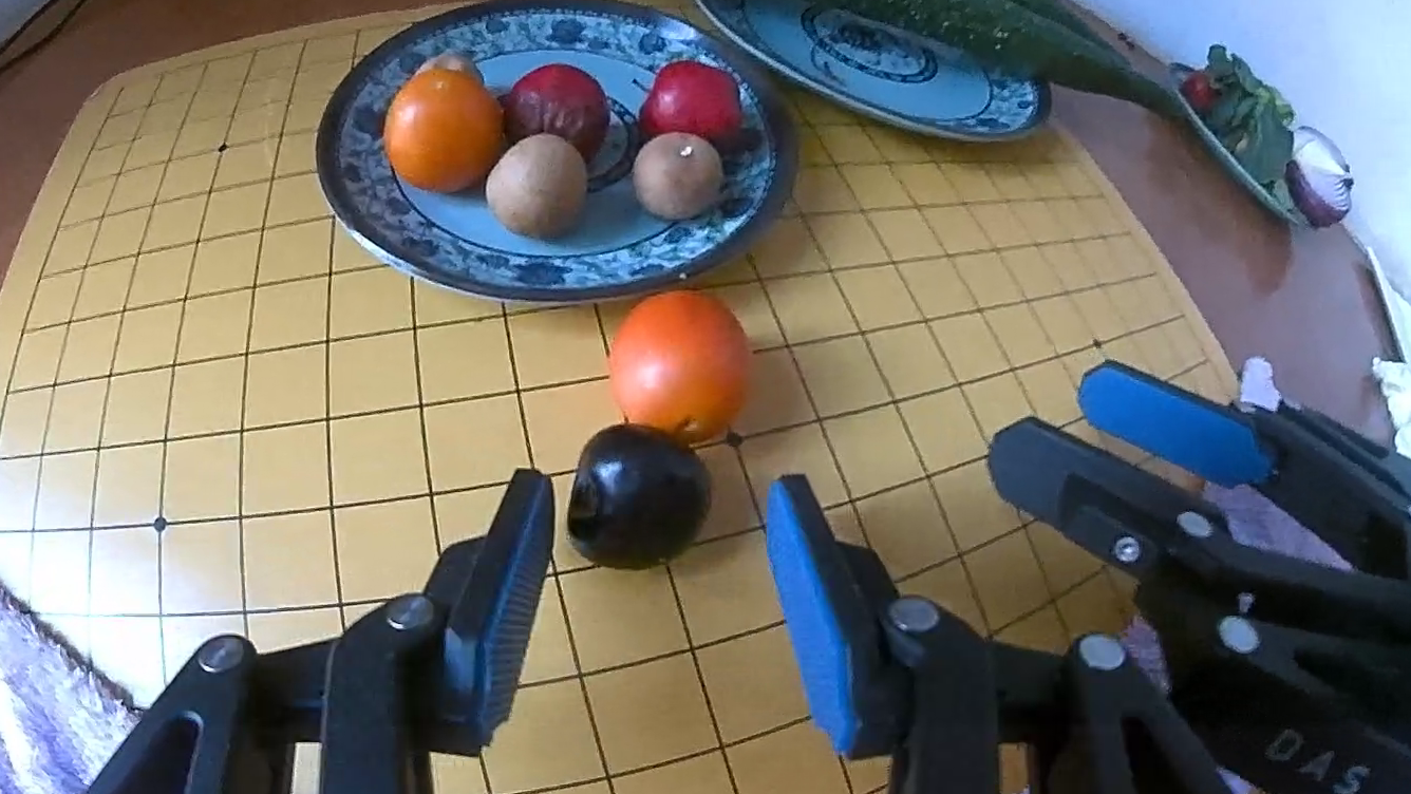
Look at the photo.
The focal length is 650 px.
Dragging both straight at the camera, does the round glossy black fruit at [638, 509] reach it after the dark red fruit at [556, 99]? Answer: No.
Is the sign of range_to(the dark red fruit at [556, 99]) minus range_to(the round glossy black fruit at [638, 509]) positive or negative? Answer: Positive.
